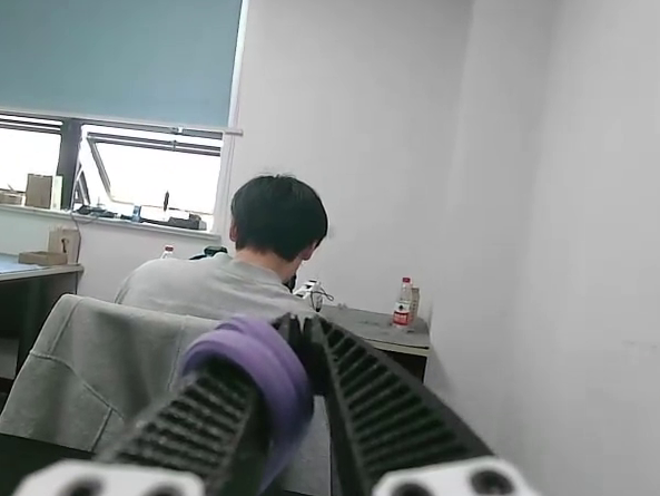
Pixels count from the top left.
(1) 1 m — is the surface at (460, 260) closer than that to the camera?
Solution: No.
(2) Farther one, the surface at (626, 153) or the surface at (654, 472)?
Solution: surface at (626, 153)
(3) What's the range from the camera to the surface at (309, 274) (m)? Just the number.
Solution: 2.23
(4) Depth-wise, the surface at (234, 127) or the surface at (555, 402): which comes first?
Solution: surface at (555, 402)
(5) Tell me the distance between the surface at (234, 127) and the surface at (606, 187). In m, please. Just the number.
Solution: 1.57
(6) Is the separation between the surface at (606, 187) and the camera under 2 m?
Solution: Yes.
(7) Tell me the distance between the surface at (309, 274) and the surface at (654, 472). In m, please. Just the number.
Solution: 1.56
